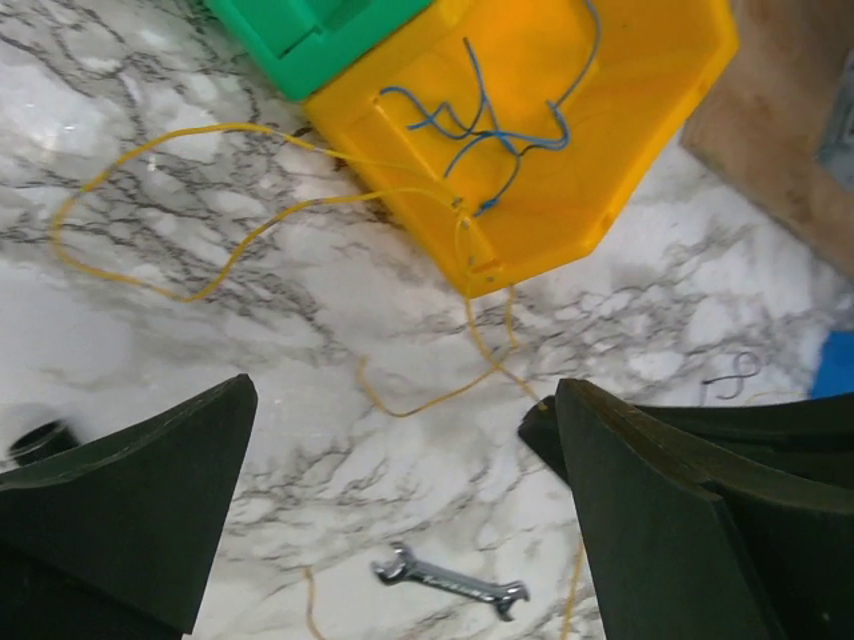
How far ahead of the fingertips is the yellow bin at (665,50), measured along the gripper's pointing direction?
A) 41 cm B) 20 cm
B
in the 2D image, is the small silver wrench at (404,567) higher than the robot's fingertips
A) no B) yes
A
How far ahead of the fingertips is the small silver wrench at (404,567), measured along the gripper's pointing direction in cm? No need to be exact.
1 cm.
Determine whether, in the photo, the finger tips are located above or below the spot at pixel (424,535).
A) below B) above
B
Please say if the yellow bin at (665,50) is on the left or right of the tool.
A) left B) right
B
